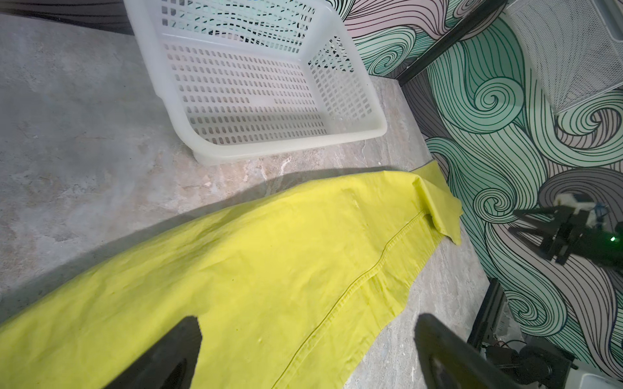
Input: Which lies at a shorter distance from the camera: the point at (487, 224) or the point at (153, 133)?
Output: the point at (153, 133)
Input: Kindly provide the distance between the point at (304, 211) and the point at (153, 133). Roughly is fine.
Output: 23 cm
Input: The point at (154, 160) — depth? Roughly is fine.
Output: 26 cm
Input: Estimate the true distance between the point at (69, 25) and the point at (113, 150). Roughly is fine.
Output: 15 cm
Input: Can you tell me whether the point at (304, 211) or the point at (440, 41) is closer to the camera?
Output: the point at (304, 211)
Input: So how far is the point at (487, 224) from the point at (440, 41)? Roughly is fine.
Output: 58 cm
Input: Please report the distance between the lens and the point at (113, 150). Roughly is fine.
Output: 24 cm
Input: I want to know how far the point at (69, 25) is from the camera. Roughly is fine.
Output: 26 cm
